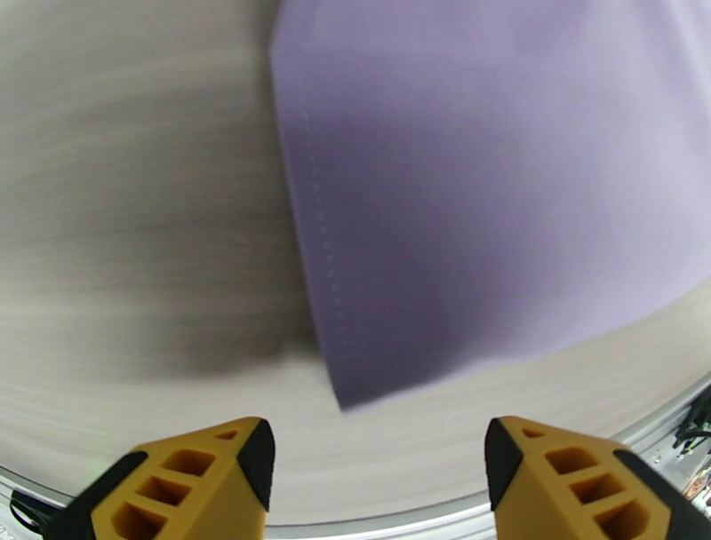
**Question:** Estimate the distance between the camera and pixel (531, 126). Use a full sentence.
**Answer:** From the look of it, pixel (531, 126) is 9.9 centimeters from the camera.

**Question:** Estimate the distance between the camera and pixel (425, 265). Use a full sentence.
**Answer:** From the look of it, pixel (425, 265) is 10.8 centimeters from the camera.

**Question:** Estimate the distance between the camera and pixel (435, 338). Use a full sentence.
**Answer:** From the look of it, pixel (435, 338) is 11.7 centimeters from the camera.

